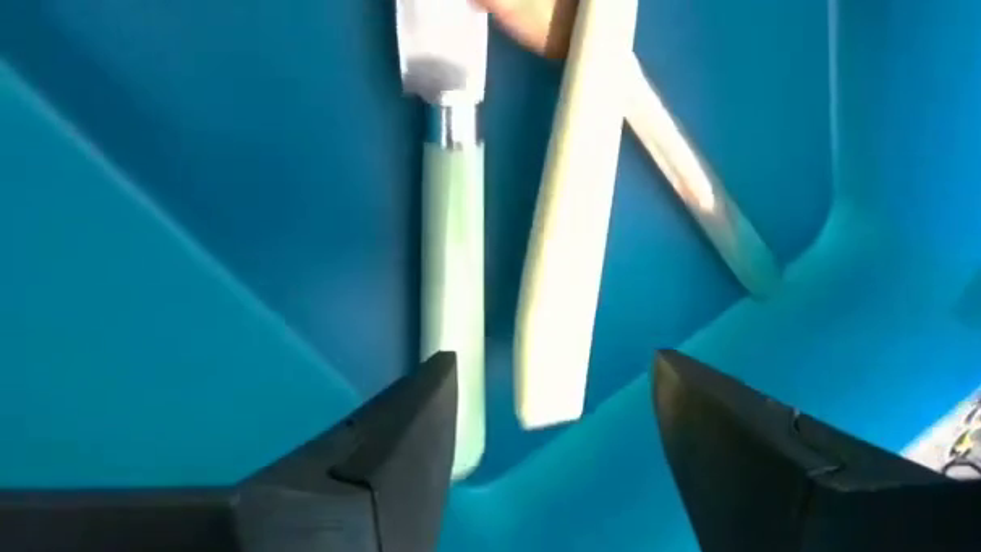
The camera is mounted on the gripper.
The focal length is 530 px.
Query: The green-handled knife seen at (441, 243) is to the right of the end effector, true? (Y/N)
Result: N.
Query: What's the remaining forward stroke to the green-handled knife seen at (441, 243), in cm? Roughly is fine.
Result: Approx. 2 centimetres.
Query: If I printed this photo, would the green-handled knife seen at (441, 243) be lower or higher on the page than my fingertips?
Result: Higher.
